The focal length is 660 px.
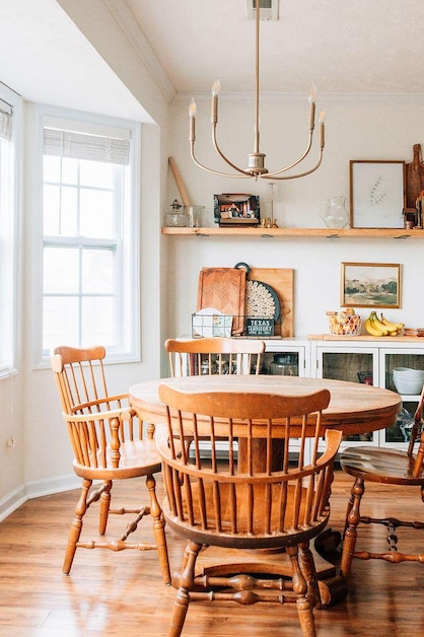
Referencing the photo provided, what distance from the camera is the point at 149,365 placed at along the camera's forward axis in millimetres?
4501

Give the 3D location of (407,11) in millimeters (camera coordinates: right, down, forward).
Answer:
(995, -1563, 3216)

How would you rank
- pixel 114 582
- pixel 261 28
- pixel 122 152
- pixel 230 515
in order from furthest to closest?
1. pixel 122 152
2. pixel 261 28
3. pixel 114 582
4. pixel 230 515

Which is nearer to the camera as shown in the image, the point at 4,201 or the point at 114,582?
the point at 114,582

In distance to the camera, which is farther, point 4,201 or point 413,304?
point 413,304

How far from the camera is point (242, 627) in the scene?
2.50 meters

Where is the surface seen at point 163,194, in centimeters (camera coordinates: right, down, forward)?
(-35, -90, 477)

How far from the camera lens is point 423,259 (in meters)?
4.82

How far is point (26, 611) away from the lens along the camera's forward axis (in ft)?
8.59

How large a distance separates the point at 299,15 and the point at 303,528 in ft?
8.25

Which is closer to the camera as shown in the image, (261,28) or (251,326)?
(261,28)

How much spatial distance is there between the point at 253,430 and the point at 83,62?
1.99m

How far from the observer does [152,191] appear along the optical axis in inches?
175

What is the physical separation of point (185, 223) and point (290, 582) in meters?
2.93

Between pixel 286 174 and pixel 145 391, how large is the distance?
258 cm

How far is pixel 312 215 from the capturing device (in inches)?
192

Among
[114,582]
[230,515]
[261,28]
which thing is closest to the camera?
[230,515]

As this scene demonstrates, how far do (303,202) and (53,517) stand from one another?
2.72m

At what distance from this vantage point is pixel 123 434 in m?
2.98

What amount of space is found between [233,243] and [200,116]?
1.00 m

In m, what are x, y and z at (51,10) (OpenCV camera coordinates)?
(-0.64, -1.21, 2.56)

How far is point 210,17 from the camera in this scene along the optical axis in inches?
134

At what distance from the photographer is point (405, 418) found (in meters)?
4.44
